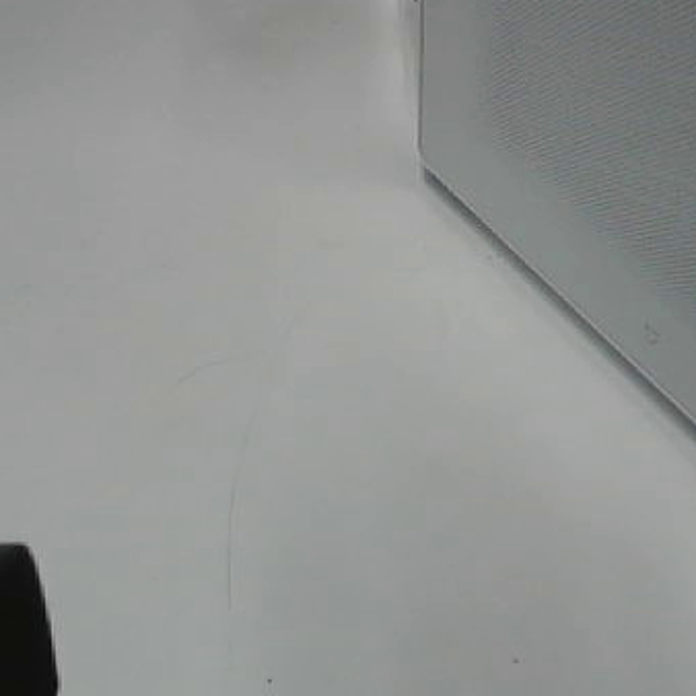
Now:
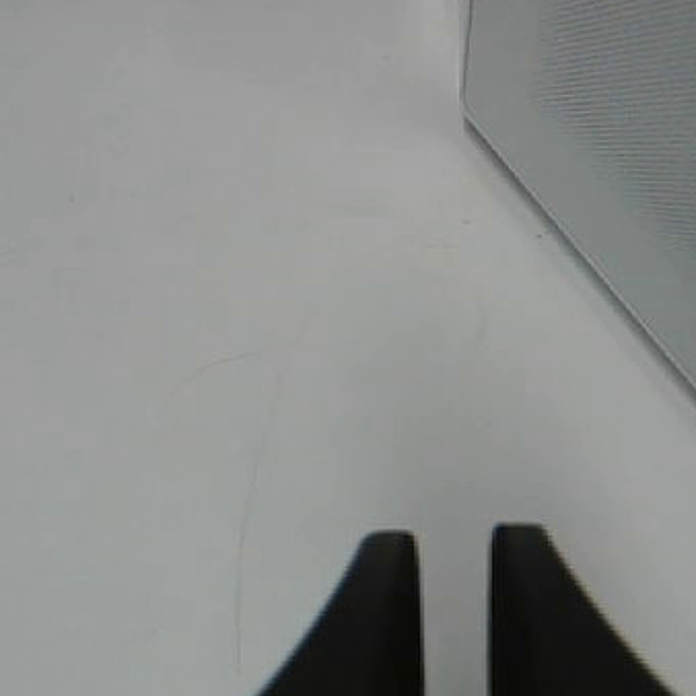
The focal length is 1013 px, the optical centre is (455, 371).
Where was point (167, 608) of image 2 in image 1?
[163, 553]
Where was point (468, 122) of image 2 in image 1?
[425, 170]
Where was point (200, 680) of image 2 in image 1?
[192, 610]
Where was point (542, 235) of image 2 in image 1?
[492, 255]
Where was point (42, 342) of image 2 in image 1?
[54, 348]
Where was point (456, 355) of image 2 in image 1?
[418, 347]
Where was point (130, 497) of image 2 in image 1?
[130, 466]
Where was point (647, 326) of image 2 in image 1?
[584, 316]
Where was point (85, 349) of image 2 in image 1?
[92, 352]
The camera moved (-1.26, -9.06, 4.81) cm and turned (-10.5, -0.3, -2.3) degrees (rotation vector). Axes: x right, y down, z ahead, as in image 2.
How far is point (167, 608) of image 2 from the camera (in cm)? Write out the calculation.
Same point in image 1: (163, 553)
Lens distortion: small
With the camera's turn undone = (163, 553) rotated by (10.5, 0.3, 2.3) degrees = (170, 354)
Disparity in y = 354 − 608 = -254 px
Pixels from centre = 354 − 371 = -17 px
Depth = (focal length × move down − pixels from centre × move ahead) / disparity = (1013 × (-9.06) − (-17) × 4.81) / (-254) = (-9177.78 − (-81.77)) / (-254) = -9096.01 / (-254) = 35.8 cm
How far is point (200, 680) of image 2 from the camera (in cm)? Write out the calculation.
Same point in image 1: (192, 610)
Lens distortion: small
With the camera's turn undone = (192, 610) rotated by (10.5, 0.3, 2.3) degrees = (199, 410)
Disparity in y = 410 − 680 = -270 px
Pixels from centre = 410 − 371 = 39 px
Depth = (focal length × move down − pixels from centre × move ahead) / disparity = (1013 × (-9.06) − 39 × 4.81) / (-270) = (-9177.78 − 187.59) / (-270) = -9365.37 / (-270) = 34.7 cm
